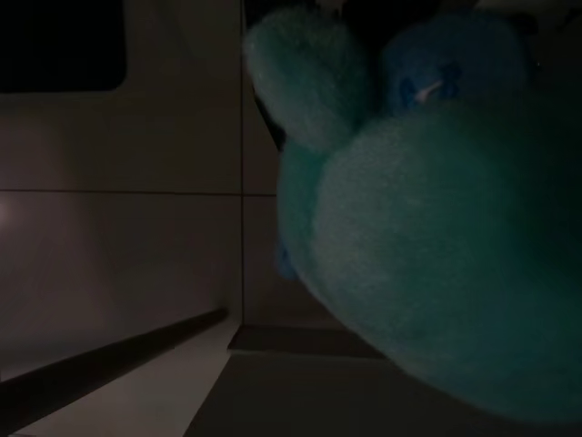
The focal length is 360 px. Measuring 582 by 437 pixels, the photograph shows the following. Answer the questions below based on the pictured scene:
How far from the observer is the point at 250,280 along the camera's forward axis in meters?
0.775

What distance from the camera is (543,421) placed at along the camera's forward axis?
0.250 feet

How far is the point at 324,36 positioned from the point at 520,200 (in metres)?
0.044

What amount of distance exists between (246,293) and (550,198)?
754 millimetres

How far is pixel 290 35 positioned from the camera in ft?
0.218

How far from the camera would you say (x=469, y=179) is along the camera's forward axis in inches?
2.37

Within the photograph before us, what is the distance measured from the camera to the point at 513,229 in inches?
2.27

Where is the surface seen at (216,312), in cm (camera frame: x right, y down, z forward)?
(-16.1, 19.0, 77.3)

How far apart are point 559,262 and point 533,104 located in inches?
1.04

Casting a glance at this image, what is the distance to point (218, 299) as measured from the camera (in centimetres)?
79.1

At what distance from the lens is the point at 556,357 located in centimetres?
6.3

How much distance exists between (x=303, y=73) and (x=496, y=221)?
1.67 inches

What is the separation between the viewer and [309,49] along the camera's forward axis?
65 millimetres

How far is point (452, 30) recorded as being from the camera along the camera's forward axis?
65mm

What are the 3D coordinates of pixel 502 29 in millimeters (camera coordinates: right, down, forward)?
(37, -34, 63)

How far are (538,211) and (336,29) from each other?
47 mm

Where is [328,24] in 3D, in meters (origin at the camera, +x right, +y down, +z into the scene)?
(0.007, -0.037, 0.066)

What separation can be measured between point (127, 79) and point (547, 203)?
2.737ft
